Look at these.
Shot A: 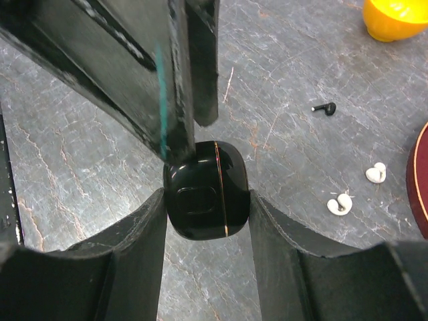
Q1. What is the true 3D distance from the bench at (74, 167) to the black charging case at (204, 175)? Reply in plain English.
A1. Roughly 26.4 centimeters in a straight line.

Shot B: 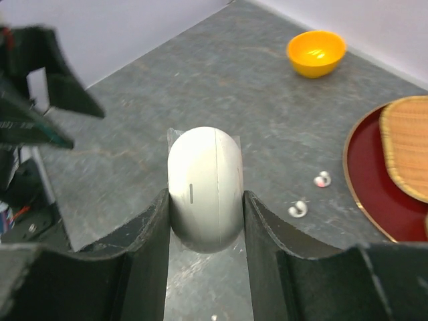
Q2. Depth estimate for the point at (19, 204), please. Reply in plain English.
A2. That's 50.0 centimeters.

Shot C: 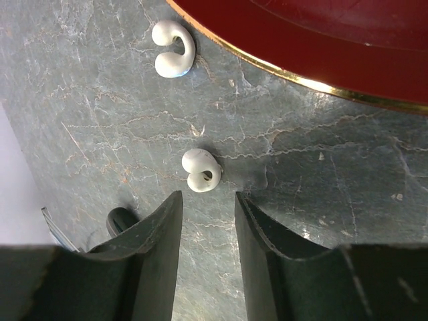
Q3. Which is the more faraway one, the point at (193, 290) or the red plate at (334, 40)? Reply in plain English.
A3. the point at (193, 290)

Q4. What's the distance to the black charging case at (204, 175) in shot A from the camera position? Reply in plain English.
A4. About 12.9 centimeters from the camera.

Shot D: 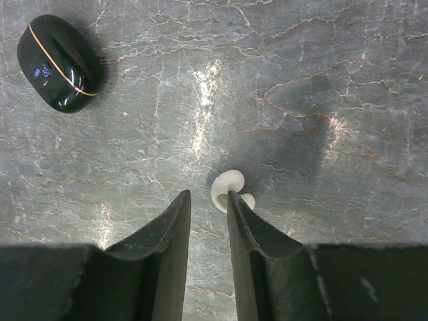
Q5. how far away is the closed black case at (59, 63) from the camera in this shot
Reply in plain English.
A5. Estimated at 14.7 centimeters.

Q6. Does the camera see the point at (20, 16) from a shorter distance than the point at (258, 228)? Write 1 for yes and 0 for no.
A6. 0

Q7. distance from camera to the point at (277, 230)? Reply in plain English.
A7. The depth is 9.0 centimeters.

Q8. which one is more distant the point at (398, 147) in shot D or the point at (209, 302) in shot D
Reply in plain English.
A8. That's the point at (209, 302) in shot D.

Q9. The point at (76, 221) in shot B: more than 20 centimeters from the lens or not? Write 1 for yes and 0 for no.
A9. 1

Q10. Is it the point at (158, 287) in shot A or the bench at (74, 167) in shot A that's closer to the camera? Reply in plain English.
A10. The point at (158, 287) in shot A, I think.

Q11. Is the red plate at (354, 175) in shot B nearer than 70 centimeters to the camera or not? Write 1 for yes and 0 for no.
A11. 1

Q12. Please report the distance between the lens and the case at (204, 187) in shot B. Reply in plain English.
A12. Somewhere near 12.8 centimeters.

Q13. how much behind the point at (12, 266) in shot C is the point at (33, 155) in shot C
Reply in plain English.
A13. The gap is 48.2 centimeters.

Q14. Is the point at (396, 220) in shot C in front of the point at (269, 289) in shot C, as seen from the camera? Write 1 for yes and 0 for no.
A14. 0

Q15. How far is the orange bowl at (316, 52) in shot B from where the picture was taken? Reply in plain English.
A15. About 56.1 centimeters.

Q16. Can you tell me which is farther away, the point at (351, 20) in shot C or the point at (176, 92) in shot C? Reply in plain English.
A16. The point at (176, 92) in shot C is farther.

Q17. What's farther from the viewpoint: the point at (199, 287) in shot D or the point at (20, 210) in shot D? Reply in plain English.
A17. It's the point at (20, 210) in shot D.

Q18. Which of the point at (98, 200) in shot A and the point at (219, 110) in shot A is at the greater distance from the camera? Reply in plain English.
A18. The point at (219, 110) in shot A is farther.

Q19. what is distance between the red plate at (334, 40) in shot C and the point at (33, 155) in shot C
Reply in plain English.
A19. Best guess: 58.6 centimeters.

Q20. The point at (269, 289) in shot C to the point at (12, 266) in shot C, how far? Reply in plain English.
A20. I'd say 5.4 centimeters.

